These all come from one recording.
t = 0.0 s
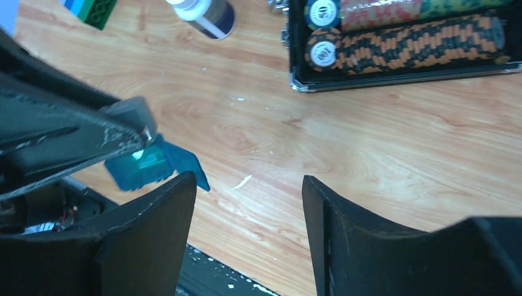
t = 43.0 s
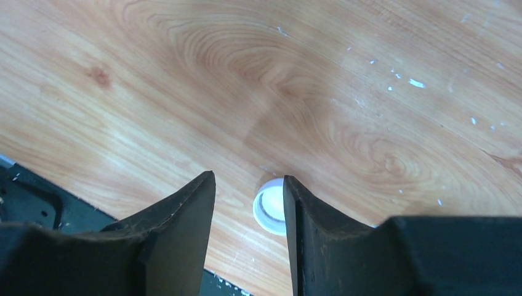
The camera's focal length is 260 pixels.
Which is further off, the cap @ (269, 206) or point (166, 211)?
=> the cap @ (269, 206)
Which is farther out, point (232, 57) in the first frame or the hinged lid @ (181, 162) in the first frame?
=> point (232, 57) in the first frame
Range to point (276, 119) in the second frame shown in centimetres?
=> around 16.6 centimetres
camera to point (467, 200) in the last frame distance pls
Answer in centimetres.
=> around 16.3 centimetres
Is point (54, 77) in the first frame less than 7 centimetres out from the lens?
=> no
